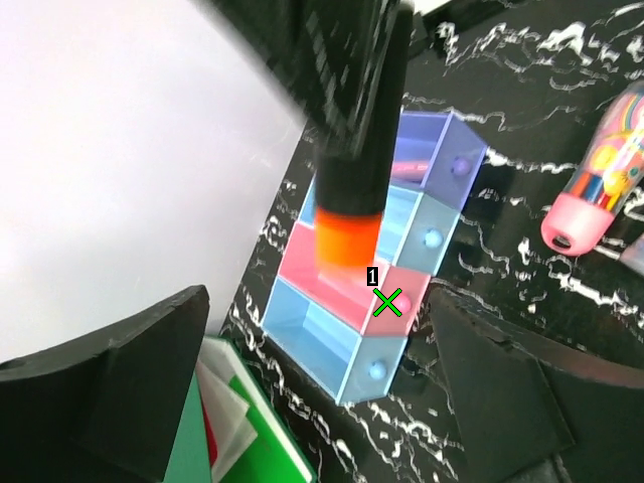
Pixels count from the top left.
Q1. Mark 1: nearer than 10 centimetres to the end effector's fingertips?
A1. No.

